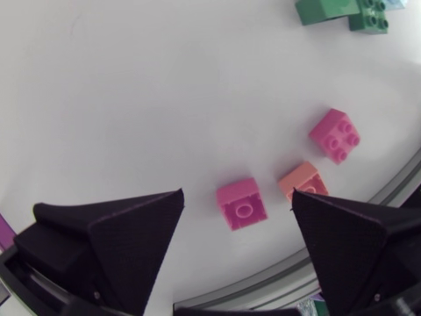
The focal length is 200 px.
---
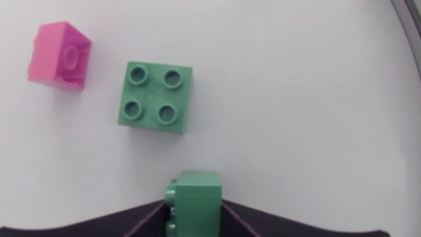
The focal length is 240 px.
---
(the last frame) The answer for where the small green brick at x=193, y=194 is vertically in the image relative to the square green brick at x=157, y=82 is down.
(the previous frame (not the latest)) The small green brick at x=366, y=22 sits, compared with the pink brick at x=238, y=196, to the right in the photo.
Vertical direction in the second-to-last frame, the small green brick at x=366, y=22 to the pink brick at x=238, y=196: down.
